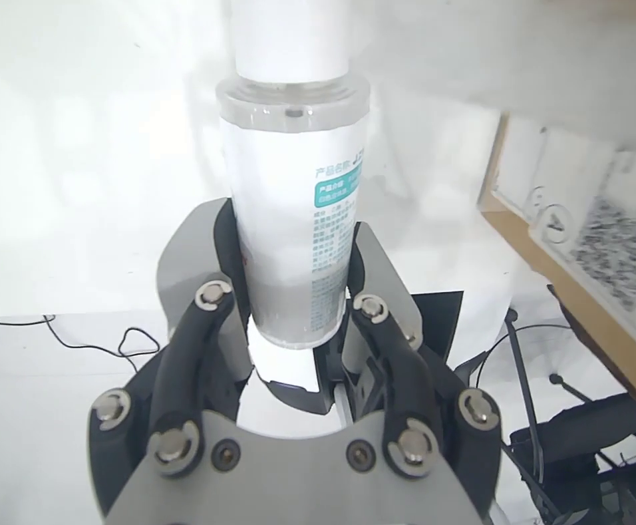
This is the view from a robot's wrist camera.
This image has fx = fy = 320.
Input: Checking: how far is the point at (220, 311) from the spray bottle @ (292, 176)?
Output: 4.1 centimeters.
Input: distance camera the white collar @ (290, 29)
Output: 6.1 centimeters.
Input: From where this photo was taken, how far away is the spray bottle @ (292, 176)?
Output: 7.9 centimeters.
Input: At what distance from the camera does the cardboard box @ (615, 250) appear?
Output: 9.9 centimeters.
